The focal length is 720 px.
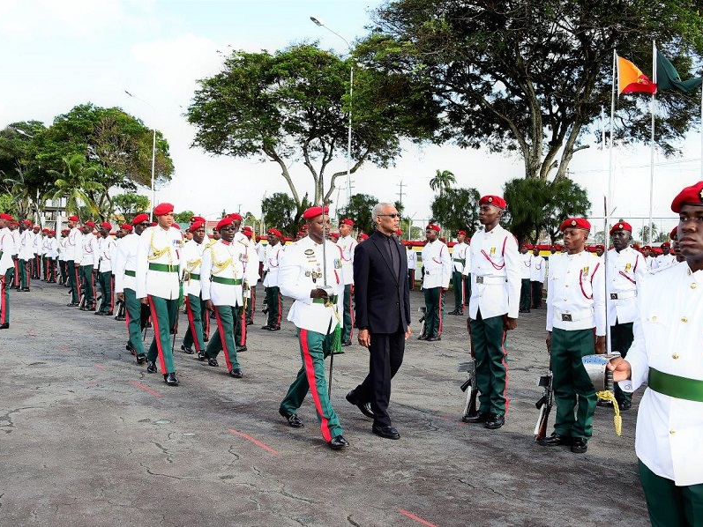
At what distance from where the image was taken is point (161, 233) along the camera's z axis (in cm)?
950

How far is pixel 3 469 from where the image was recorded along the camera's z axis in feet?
17.9

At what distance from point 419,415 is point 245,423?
182cm

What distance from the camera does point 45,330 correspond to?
13.6m

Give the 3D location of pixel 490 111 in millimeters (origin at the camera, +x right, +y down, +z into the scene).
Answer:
(5599, -6110, 28654)

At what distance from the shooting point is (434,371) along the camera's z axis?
1048 centimetres

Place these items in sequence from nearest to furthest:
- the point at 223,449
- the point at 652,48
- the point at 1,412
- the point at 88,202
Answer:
the point at 223,449 → the point at 1,412 → the point at 652,48 → the point at 88,202

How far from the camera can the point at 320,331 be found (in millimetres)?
6565

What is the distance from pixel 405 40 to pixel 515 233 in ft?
27.5

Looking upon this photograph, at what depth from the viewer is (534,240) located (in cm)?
2603

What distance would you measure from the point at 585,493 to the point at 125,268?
7742 millimetres

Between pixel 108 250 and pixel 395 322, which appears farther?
pixel 108 250

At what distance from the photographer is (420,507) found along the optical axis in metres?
4.80

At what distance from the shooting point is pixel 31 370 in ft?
31.0

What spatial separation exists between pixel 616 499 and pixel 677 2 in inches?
899

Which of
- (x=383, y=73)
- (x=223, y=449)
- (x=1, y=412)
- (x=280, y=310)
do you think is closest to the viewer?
(x=223, y=449)

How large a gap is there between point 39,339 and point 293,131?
26.9 m

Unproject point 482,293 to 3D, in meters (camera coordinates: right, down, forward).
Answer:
(1.32, 0.30, 7.22)

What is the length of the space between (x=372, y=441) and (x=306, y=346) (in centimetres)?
104

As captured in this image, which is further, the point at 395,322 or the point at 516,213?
the point at 516,213

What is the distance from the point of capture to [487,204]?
7211mm

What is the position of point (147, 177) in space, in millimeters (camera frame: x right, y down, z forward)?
(-14695, -6205, 51929)
